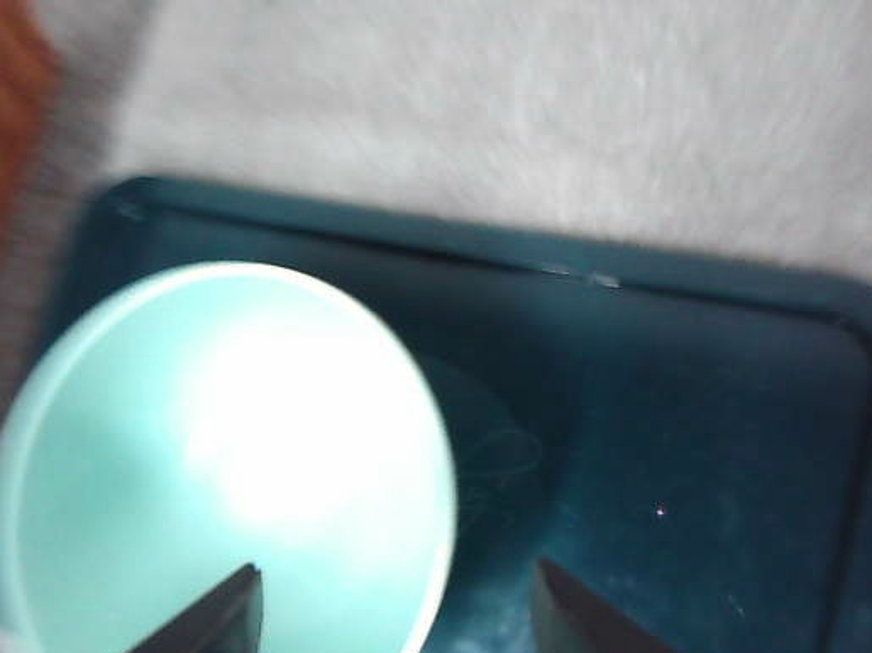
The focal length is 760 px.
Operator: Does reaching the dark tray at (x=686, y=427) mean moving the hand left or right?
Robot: right
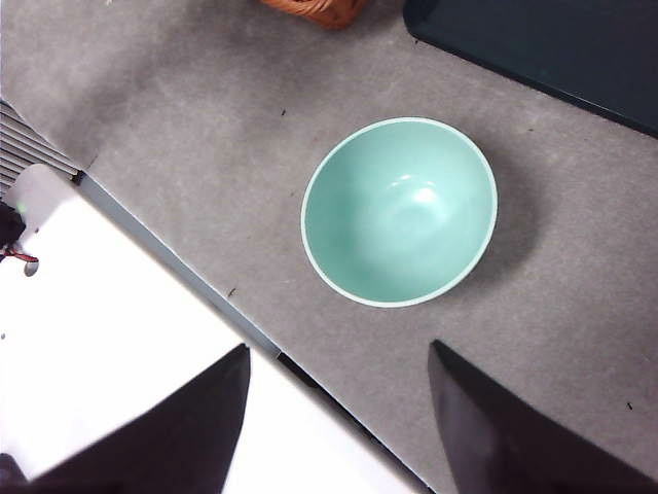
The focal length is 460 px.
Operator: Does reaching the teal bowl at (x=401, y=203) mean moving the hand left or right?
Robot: right
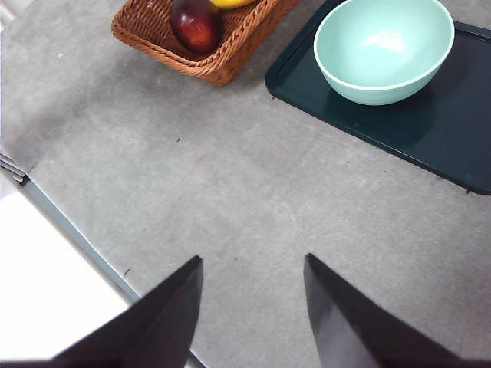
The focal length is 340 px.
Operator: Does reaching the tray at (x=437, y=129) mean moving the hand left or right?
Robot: right
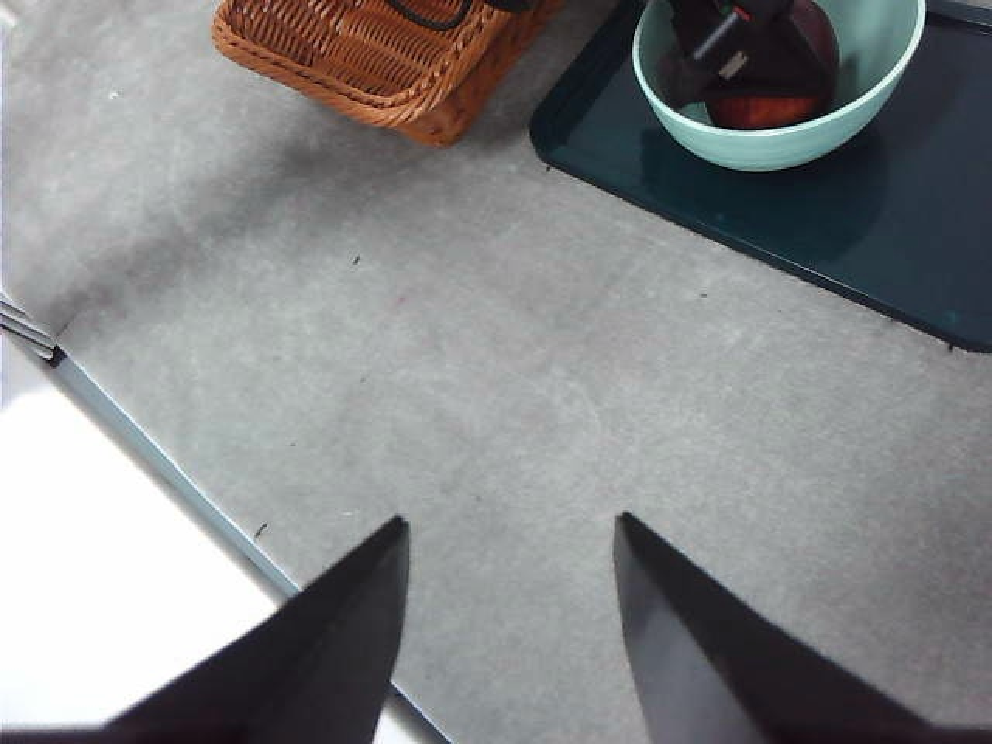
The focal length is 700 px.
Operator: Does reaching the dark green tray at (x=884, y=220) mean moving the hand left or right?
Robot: right
